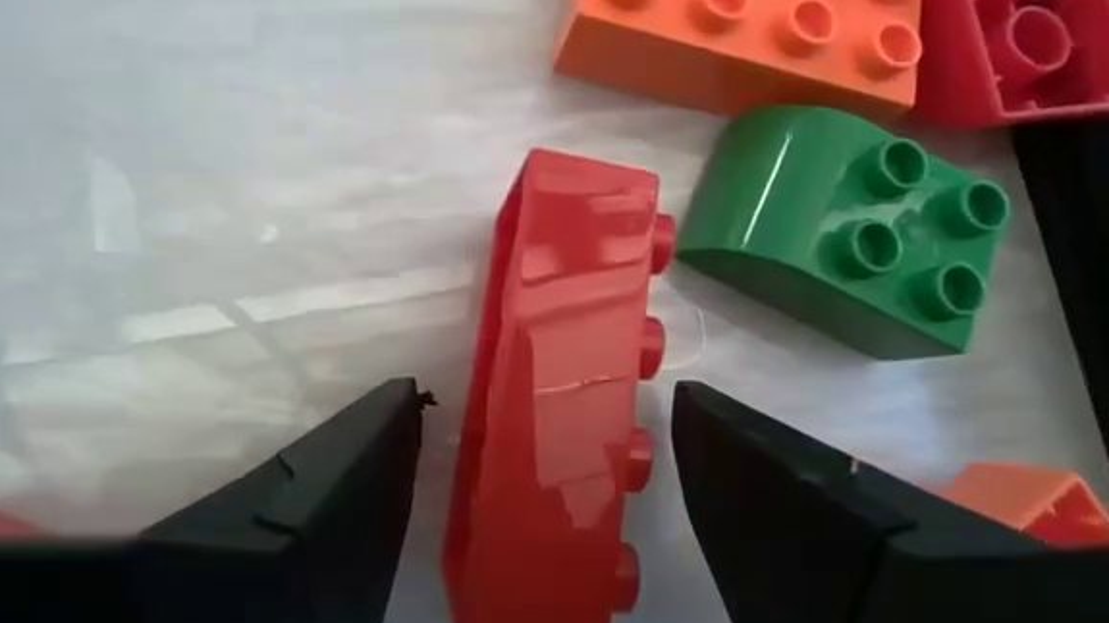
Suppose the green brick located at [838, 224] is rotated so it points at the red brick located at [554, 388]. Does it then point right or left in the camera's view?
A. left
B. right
A

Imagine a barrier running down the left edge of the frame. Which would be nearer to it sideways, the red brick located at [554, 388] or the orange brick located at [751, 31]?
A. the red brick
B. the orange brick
A

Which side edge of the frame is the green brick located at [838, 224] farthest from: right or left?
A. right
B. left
B

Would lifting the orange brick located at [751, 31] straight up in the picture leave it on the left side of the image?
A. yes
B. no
B

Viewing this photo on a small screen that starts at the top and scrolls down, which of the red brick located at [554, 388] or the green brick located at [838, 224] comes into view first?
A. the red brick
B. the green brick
B

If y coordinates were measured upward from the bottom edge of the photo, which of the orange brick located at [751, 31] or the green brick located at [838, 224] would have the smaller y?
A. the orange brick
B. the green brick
B

